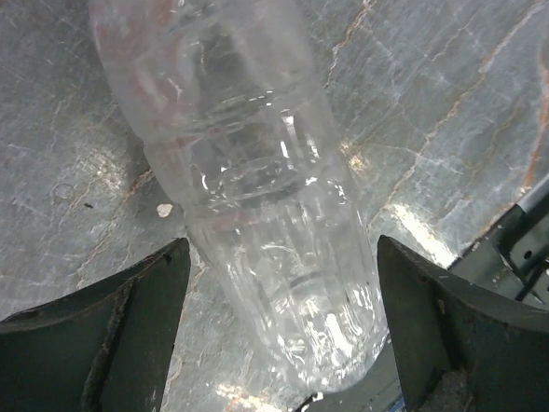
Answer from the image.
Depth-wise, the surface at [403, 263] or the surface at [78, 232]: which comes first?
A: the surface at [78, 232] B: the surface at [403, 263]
B: the surface at [403, 263]
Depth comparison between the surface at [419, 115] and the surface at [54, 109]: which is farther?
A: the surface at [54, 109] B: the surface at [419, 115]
B: the surface at [419, 115]
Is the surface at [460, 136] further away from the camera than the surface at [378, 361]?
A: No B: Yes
A: No
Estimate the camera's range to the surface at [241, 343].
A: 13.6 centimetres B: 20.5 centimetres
B: 20.5 centimetres
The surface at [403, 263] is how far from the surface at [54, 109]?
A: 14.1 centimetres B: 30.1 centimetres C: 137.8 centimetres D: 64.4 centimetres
A: 14.1 centimetres
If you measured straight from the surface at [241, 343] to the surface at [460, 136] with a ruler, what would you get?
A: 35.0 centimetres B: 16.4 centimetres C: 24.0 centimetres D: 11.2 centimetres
B: 16.4 centimetres
